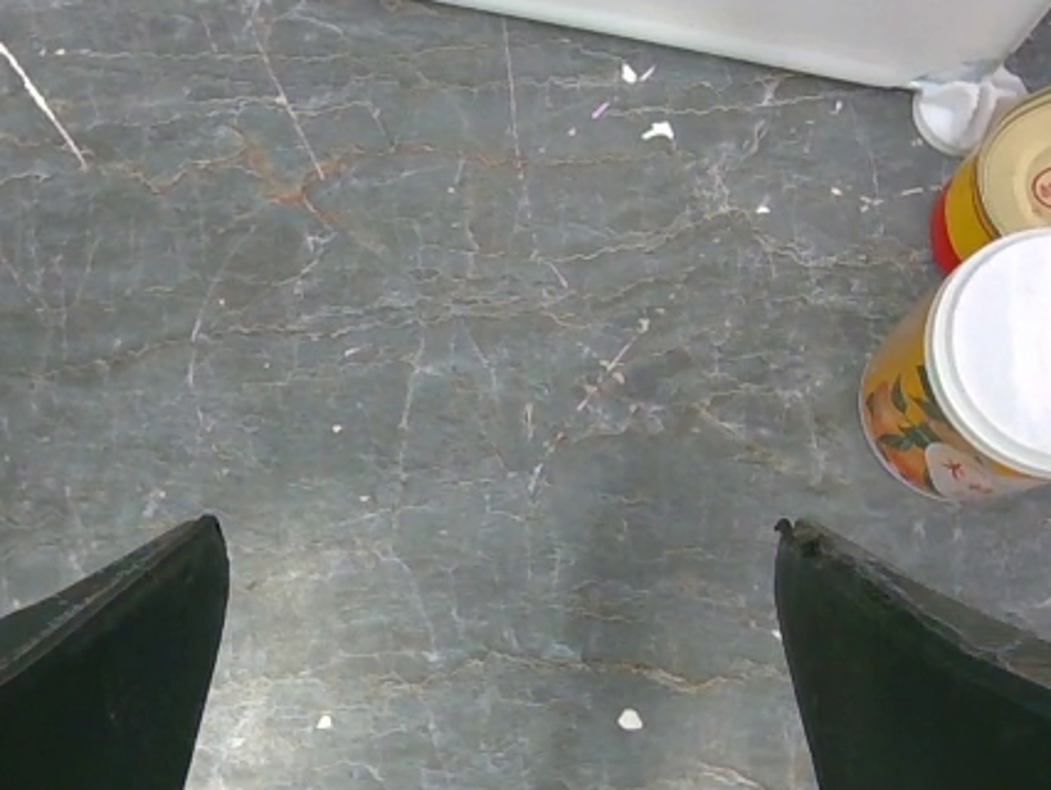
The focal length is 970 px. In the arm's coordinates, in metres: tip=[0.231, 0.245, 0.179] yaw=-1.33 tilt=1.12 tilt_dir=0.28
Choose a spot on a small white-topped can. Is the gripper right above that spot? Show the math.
Small white-topped can: pixel (1042, 369)
Where the gripper would land: (540, 616)
Error right in the image ≈ 0.131 m
Error up in the image ≈ 0.057 m
Image right, in the arm's axes = (cos(yaw), sin(yaw)) = (cos(-1.33), sin(-1.33)) = (0.238, -0.971)
Image up, in the arm's axes = (-sin(yaw), cos(yaw)) = (0.971, 0.238)
Move = error right × image right + error up × image up = 0.131 × (0.238, -0.971) + 0.057 × (0.971, 0.238) = (0.087, -0.114) m
Goal = tip + move = (0.231, 0.245) + (0.087, -0.114) = (0.318, 0.131) m
Distance to move = √(0.087² + (-0.114)²) = 0.143 m
Lined up (within 0.02 m)? 0.143 ≥ 0.02, so no
